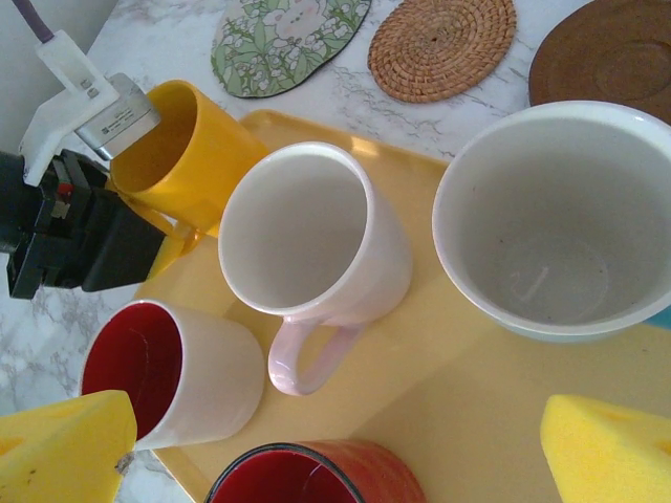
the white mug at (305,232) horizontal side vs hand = left
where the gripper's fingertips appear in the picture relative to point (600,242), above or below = below
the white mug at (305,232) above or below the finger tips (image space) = above
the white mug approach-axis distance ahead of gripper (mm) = 158
